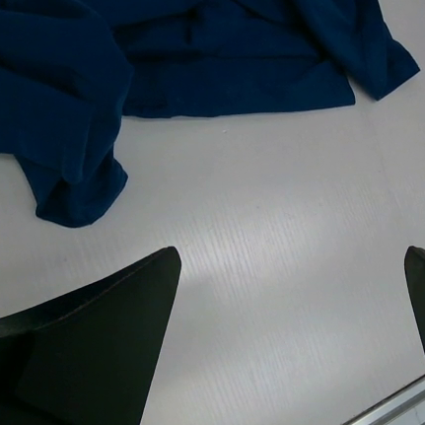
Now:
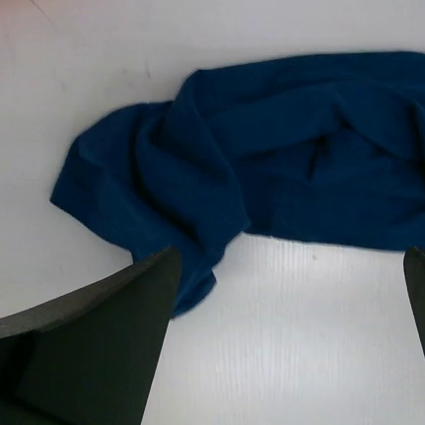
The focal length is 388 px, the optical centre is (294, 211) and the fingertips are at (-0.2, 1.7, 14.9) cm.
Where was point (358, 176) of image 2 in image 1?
[240, 39]
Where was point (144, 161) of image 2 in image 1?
out of view
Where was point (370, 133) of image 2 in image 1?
out of view
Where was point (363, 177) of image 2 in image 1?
[245, 41]
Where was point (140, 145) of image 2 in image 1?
out of view
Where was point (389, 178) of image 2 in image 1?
[271, 38]
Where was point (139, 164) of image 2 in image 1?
out of view
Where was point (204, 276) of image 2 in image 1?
[105, 154]
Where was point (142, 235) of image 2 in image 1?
[13, 113]
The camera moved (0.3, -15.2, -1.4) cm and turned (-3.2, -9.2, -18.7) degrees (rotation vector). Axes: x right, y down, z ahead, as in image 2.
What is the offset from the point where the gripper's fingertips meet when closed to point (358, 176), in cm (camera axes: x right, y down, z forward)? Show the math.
Same point in image 1: (240, 39)
Lens distortion: small
Without the rotation = (240, 39) rotated by (3.2, 9.2, 18.7) degrees = (364, 14)
Disparity in y = 14 - 176 = -162 px
Pixels from centre = 14 - 211 = -197 px
Depth = (focal length · move down - pixels from centre · move ahead) / disparity = (388 · (-15.2) - (-197) · (-1.4)) / (-162) = (-5897.6 - 275.8) / (-162) = -6173.4 / (-162) = 38.1 cm
Right of the camera = (x - centre x) · depth / focal length = (358 - 294) · 38.1 / 388 = 6.3 cm
Down from the camera = (y - centre y) · depth / focal length = (176 - 211) · 38.1 / 388 = -3.4 cm
From the fingertips = (right, down, depth) - fingertips = (6.3, -3.4, 38.1) - (-0.2, 1.7, 14.9) = (6.5, -5.1, 23.2) cm
Between the fingers? no
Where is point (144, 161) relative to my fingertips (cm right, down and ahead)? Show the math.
Same point in image 1: out of view, so can't triangulate
Depth ≈ 28.7 cm
Right of the camera = (x - centre x) · depth / focal length = (144 - 294) · 28.7 / 388 = -11.1 cm
Down from the camera = (y - centre y) · depth / focal length = (161 - 211) · 28.7 / 388 = -3.7 cm
From the fingertips = (right, down, depth) - fingertips = (-11.1, -3.7, 28.7) - (-0.2, 1.7, 14.9) = (-10.9, -5.4, 13.8) cm
Between the fingers? no
